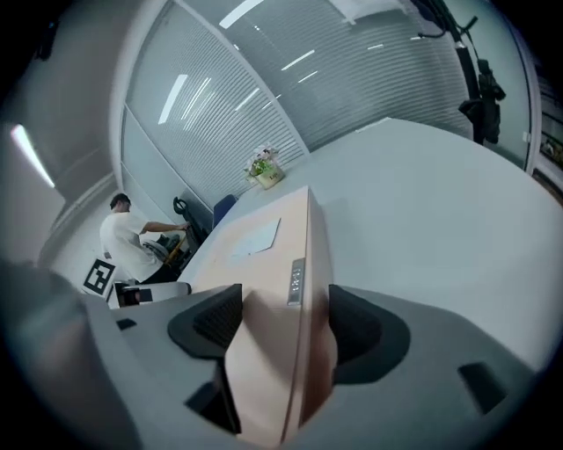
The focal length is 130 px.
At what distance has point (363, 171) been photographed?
25.2 cm

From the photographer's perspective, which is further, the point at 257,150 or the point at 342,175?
the point at 257,150

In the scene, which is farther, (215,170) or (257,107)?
(215,170)

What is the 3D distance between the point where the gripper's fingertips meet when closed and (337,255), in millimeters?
91

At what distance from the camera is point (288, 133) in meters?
0.633

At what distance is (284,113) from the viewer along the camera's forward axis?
1.804 ft

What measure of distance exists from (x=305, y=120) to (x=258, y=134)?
0.277 metres

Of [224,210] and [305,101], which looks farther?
[224,210]

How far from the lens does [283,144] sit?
68.2cm

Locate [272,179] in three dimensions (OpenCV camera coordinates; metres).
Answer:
(-0.047, -0.187, 0.572)

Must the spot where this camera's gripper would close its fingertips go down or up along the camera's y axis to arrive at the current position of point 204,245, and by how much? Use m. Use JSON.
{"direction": "down", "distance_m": 0.062}

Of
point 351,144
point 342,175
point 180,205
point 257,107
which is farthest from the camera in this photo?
point 180,205

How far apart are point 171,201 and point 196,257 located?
1397 millimetres

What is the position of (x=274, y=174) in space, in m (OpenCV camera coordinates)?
(-0.039, -0.208, 0.563)

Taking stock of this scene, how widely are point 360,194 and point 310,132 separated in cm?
57.5

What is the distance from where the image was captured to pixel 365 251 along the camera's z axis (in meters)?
0.137

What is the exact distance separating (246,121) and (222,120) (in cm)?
17.1

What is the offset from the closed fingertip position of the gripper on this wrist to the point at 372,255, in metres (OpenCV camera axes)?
(0.106, -0.016, 0.022)

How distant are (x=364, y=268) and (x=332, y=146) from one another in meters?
0.572

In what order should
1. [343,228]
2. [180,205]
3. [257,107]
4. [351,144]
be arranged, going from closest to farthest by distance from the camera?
[343,228], [351,144], [257,107], [180,205]

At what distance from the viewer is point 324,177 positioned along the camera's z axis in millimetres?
343

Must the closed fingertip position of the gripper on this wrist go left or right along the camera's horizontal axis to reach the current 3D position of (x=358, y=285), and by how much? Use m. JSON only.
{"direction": "right", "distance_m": 0.083}

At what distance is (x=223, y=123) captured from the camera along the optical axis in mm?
660

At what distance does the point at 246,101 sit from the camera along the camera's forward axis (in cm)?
55.2

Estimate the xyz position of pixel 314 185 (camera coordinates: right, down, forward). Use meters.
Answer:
(0.085, -0.100, 0.346)

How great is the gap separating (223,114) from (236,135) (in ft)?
0.495

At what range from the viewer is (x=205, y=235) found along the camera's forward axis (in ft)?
4.325
